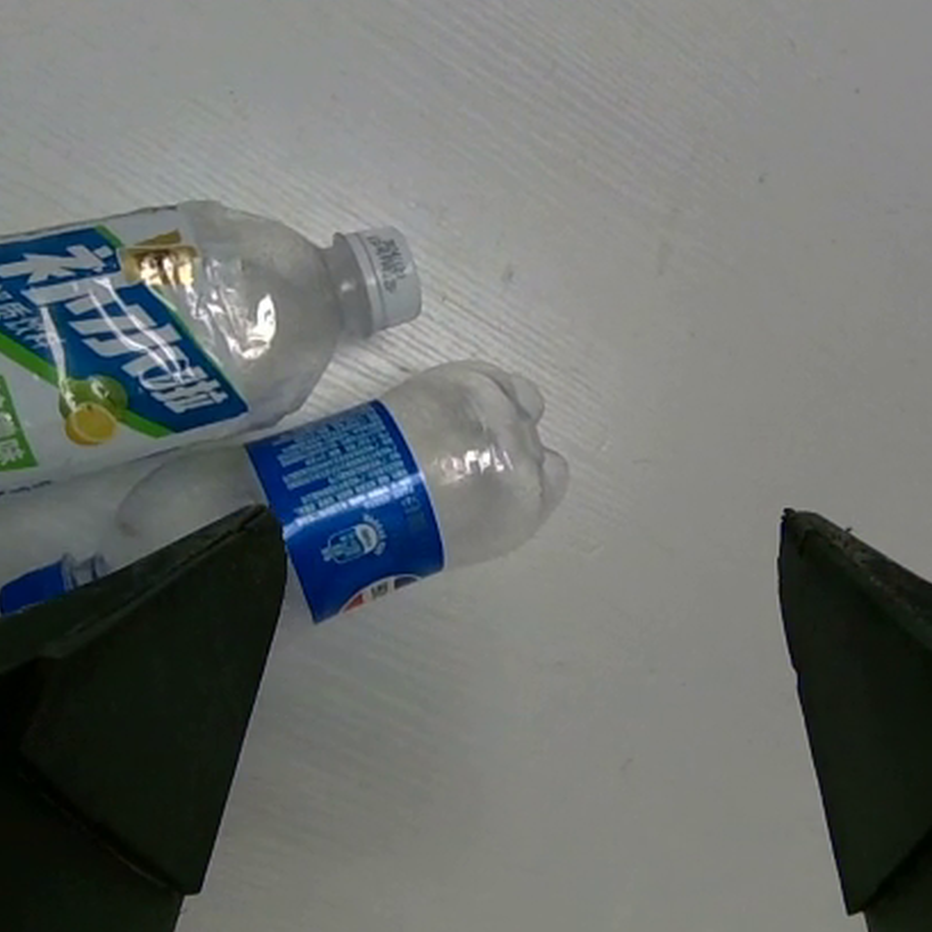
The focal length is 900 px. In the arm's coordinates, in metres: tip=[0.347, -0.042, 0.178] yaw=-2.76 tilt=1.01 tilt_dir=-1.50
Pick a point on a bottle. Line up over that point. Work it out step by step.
Bottle: pixel (37, 358)
Spot straight below the gripper: (372, 509)
Gap right in the picture: about -0.081 m
Gap up in the picture: about 0.037 m
Picture right, in the arm's axes = (cos(yaw), sin(yaw)) = (cos(-2.76), sin(-2.76)) = (-0.928, -0.372)
Picture up, in the arm's axes = (-sin(yaw), cos(yaw)) = (0.372, -0.928)
Move = gap right * picture right + gap up * picture up = -0.081 * (-0.928, -0.372) + 0.037 * (0.372, -0.928) = (0.089, -0.004) m
Target = tip + move = (0.347, -0.042) + (0.089, -0.004) = (0.436, -0.046) m
Length of the move = sqrt(0.089^2 + (-0.004)^2) = 0.089 m
Lined up to begin with (within 0.02 m)? 0.089 >= 0.02, so no
